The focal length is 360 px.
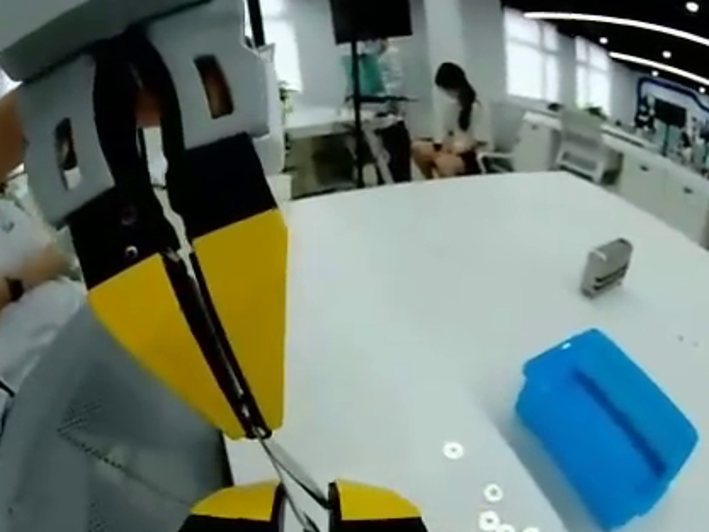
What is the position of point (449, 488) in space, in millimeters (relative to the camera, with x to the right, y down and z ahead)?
(79, 166, 231)

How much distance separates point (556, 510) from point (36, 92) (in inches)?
14.83

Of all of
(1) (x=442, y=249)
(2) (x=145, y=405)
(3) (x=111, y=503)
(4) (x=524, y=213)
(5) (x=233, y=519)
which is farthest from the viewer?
(4) (x=524, y=213)

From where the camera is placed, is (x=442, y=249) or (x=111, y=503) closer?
(x=111, y=503)

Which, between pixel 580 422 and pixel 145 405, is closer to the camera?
pixel 145 405

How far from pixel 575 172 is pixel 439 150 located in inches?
51.70

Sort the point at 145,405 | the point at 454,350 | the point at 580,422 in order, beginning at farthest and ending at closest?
the point at 454,350
the point at 580,422
the point at 145,405

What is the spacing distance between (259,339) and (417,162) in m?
2.505

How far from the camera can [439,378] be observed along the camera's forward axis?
0.333 metres

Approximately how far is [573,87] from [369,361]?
6.619 m

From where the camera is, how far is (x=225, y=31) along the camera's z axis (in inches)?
3.20

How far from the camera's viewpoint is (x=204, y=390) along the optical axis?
69 millimetres

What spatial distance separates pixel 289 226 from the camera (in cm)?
65.9

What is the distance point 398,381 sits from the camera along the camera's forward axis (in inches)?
13.02

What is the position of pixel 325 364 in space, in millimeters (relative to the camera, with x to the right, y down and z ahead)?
(-28, 99, 353)

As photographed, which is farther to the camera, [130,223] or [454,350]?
[454,350]

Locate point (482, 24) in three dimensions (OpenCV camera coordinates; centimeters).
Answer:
(160.9, -289.7, 339.6)

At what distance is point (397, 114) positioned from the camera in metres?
2.374

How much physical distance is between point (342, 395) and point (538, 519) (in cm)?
20.9

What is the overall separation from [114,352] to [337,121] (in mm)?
2117

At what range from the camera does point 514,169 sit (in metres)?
2.196

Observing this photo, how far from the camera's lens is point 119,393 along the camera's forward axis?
0.227 meters

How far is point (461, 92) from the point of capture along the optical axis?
79.91 inches
